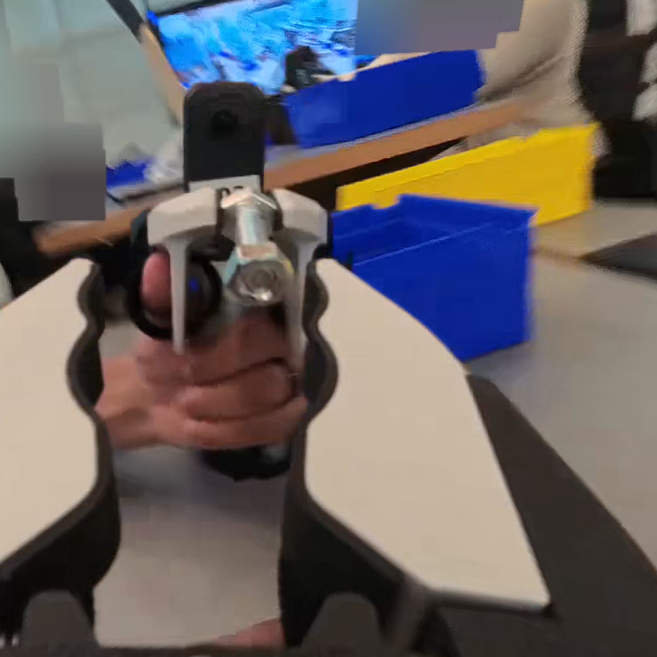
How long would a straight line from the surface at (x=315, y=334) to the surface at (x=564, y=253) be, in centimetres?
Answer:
61.3
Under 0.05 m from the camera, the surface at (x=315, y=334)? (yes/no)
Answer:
No
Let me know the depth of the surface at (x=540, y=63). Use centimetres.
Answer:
118.8
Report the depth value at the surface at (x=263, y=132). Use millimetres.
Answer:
300
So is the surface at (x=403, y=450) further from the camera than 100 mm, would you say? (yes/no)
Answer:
No
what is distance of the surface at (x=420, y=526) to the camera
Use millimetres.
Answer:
73
